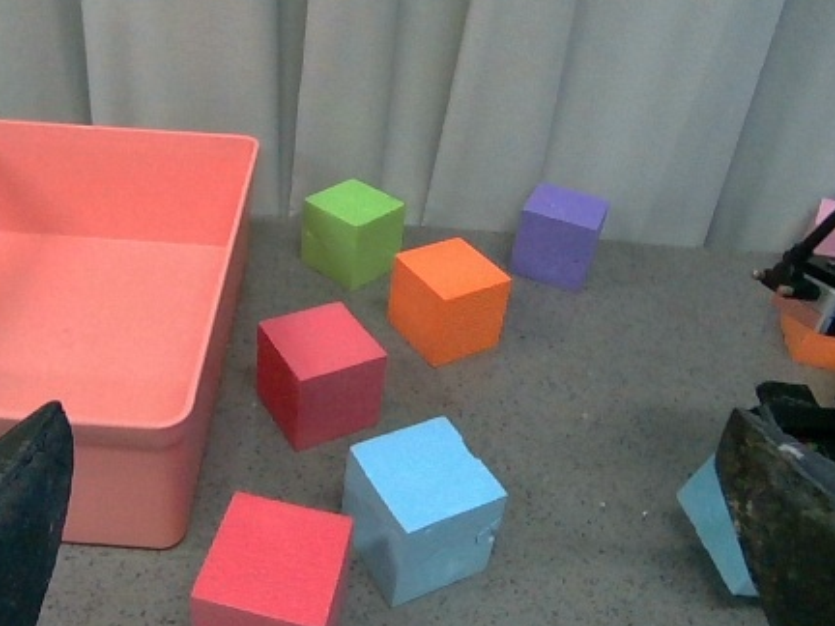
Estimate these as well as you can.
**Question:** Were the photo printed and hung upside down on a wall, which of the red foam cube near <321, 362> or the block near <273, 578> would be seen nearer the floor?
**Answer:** The red foam cube

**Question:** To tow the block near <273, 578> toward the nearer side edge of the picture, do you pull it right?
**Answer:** No

